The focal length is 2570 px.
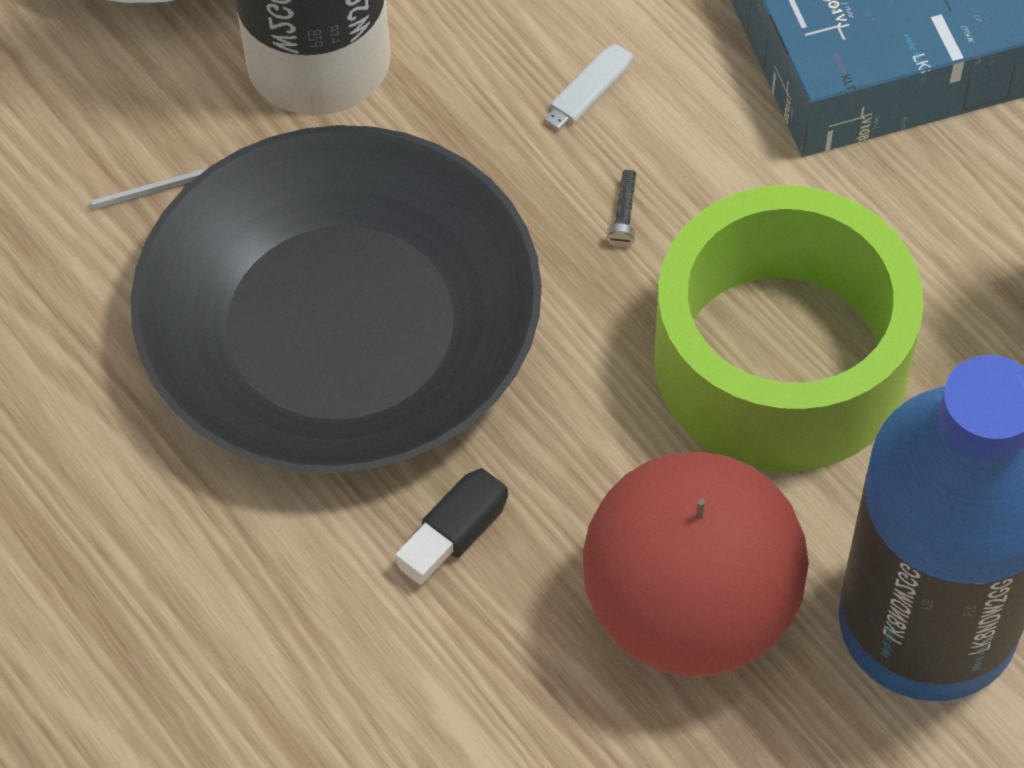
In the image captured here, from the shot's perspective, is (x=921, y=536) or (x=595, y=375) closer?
(x=921, y=536)

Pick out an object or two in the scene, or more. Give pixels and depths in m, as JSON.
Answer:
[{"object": "plate", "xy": [336, 298], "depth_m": 1.005}, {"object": "bottle", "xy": [942, 538], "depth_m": 0.821}]

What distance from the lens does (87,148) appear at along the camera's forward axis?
104.8 cm

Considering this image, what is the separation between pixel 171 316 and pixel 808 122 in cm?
26.2

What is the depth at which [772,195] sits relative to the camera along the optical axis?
3.190 ft

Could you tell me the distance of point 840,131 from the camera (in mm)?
1031

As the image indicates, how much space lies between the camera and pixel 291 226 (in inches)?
40.15

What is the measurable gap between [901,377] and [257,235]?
0.259 meters

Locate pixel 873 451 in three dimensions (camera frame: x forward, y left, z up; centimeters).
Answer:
(84.3, -11.8, -2.2)

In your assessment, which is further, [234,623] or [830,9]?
[830,9]

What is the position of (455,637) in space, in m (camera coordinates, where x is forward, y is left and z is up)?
(0.935, 0.021, -0.092)

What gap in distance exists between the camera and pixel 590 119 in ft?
3.448

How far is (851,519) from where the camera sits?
956 millimetres

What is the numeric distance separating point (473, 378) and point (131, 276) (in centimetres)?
14.8

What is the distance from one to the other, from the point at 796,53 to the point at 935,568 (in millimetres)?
267

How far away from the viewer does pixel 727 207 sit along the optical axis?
3.182 feet

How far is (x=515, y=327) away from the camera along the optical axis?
97.7cm

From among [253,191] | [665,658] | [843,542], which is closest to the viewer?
[665,658]
